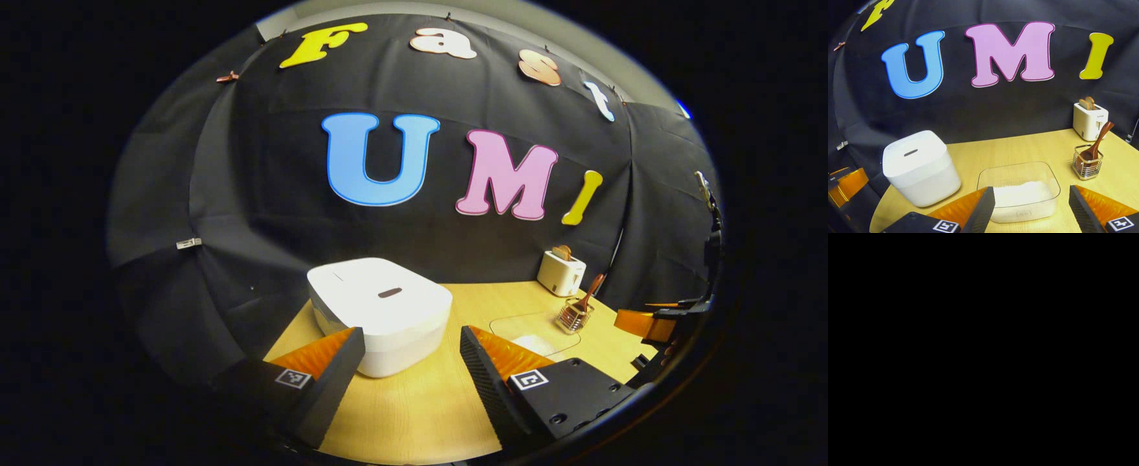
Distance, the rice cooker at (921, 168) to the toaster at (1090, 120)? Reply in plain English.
A string stretched from the rice cooker at (921, 168) to the toaster at (1090, 120) would measure 685 mm.
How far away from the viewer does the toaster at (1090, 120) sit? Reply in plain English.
The z-distance from the camera to the toaster at (1090, 120) is 552 mm.
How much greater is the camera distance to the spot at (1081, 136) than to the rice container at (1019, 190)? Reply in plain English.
Depth-wise, the spot at (1081, 136) exceeds the rice container at (1019, 190) by 219 mm.
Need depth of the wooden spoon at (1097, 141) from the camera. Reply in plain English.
From the lens, the wooden spoon at (1097, 141) is about 375 mm away.
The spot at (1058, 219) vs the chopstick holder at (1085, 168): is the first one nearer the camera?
Yes.
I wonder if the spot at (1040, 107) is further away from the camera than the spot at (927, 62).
Yes.
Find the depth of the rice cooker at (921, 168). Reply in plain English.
The camera sees the rice cooker at (921, 168) at a depth of 353 mm.
